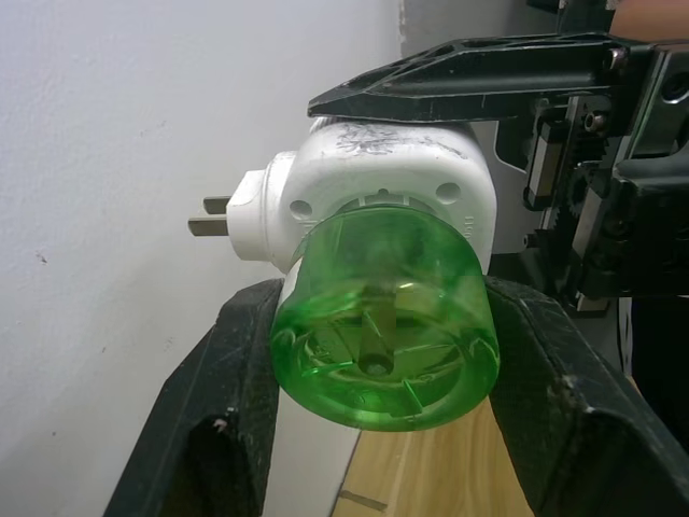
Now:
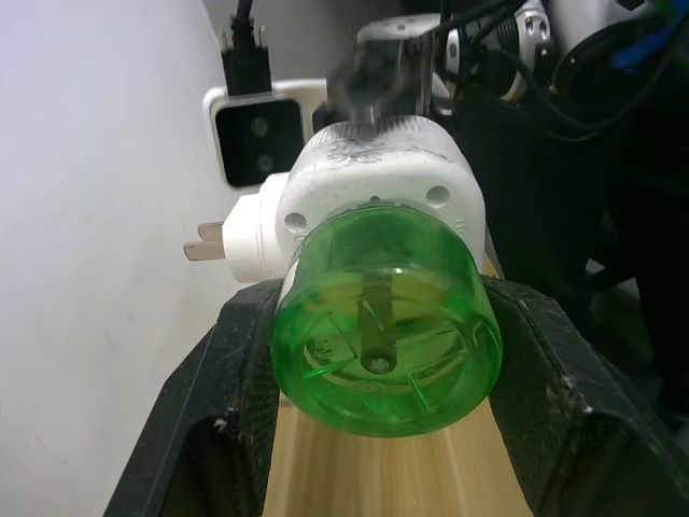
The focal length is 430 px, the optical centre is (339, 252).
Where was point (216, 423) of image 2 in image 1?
on the gripper
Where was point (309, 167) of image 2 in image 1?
moved
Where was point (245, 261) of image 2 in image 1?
moved
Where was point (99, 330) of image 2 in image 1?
hidden
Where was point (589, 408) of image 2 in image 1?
on the gripper
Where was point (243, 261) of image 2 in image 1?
moved
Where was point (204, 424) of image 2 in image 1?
on the gripper
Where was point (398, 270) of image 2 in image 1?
moved
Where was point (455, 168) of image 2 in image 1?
moved
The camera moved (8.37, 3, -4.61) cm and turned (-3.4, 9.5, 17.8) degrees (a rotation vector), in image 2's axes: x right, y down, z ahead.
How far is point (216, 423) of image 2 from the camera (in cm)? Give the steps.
Match in image 1: it moves with the camera, so can't triangulate
Estimated depth ≈ 5.8 cm
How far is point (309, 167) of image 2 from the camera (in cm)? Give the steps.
Match in image 1: it moved, so can't triangulate
Estimated depth ≈ 10.0 cm
